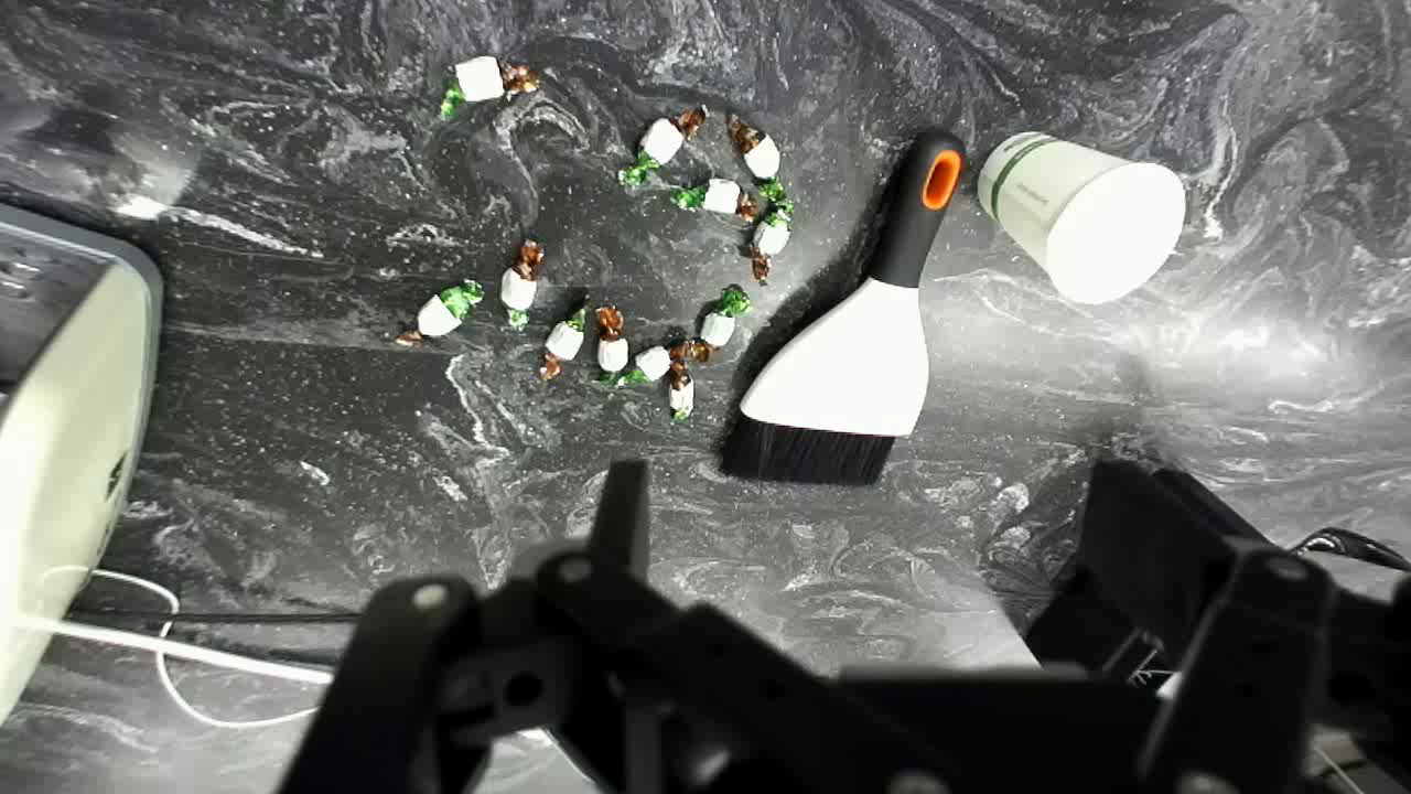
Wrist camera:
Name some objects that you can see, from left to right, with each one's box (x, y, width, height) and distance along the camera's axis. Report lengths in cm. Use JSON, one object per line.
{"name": "wrapped candy", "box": [396, 279, 88, 67], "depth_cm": 50.3}
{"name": "wrapped candy", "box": [441, 56, 98, 63], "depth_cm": 43.4}
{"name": "wrapped candy", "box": [500, 239, 45, 91], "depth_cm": 50.3}
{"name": "wrapped candy", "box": [539, 308, 46, 72], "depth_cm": 53.5}
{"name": "wrapped candy", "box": [595, 307, 33, 71], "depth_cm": 54.5}
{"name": "wrapped candy", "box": [618, 106, 90, 80], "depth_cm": 47.5}
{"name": "wrapped candy", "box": [635, 345, 36, 37], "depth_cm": 56.0}
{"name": "wrapped candy", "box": [668, 361, 26, 61], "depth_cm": 57.9}
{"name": "wrapped candy", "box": [672, 179, 88, 42], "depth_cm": 50.4}
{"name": "wrapped candy", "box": [701, 285, 50, 62], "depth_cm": 55.6}
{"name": "white hand brush", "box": [722, 129, 241, 355], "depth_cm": 60.2}
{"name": "wrapped candy", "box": [726, 115, 54, 65], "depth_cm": 49.2}
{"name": "wrapped candy", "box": [751, 200, 42, 85], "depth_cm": 52.6}
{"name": "white paper cup", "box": [978, 132, 208, 171], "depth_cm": 46.8}

